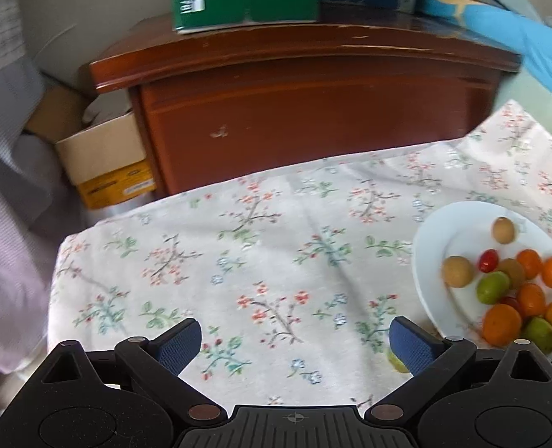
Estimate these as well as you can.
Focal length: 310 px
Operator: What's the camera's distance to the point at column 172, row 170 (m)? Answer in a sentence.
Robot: Along the camera's viewing axis, the point at column 172, row 170 is 0.295 m out.
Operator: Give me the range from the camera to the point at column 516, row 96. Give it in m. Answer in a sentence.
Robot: Relative to the camera, the point at column 516, row 96 sits at a depth of 0.316 m.
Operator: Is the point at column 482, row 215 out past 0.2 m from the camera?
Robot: Yes
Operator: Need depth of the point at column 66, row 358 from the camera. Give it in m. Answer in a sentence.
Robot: The estimated depth of the point at column 66, row 358 from the camera is 0.074 m.
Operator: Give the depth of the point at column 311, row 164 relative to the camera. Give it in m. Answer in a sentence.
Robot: The z-distance from the camera to the point at column 311, row 164 is 0.335 m.
